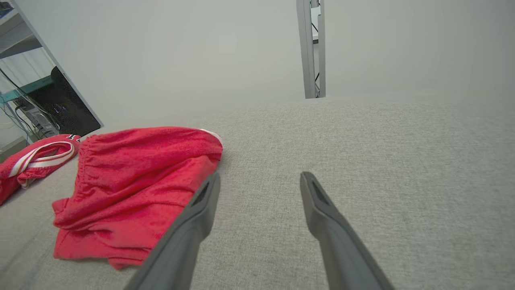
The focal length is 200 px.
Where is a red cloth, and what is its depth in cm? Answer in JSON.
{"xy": [145, 166], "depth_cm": 17.7}
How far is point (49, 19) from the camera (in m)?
0.658
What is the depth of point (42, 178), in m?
0.353
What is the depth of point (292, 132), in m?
0.271
